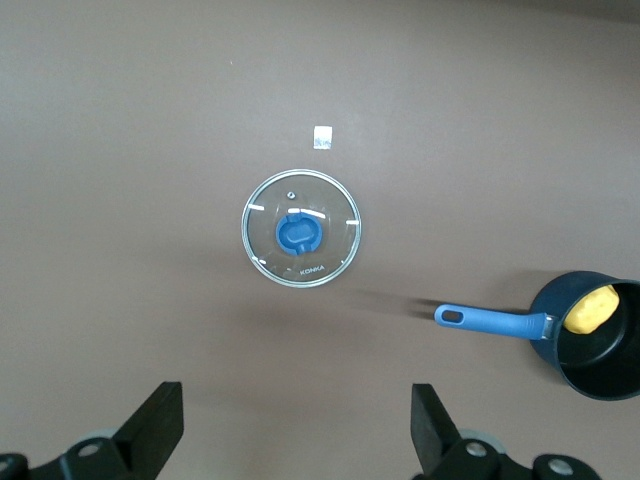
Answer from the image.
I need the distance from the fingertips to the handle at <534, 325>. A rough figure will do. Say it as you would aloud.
Eighteen inches
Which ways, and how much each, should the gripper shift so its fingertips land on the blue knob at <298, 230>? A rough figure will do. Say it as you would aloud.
One inch left; two inches up; fourteen inches forward
